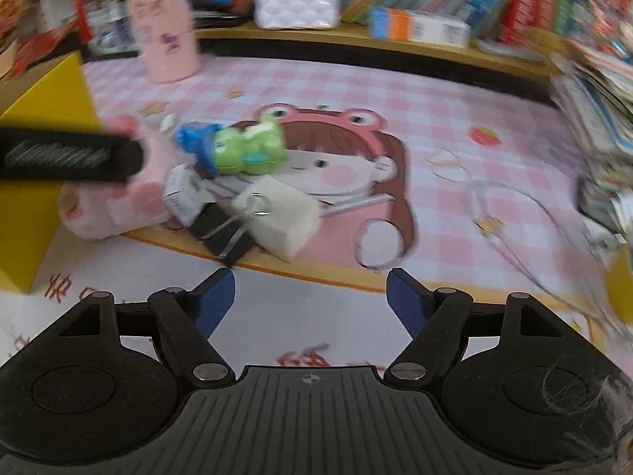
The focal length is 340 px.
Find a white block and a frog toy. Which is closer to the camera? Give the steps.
White block: at (282, 223), depth ~ 21.8 cm
Frog toy: at (249, 148), depth ~ 27.0 cm
Comparison: 21.8 < 27.0
Closer: white block
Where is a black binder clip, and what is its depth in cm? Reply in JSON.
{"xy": [219, 232], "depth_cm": 21.2}
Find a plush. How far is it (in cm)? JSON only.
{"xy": [114, 209], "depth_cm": 20.4}
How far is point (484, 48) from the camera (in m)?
0.43
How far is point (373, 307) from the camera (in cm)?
20.0
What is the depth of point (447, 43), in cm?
43.9
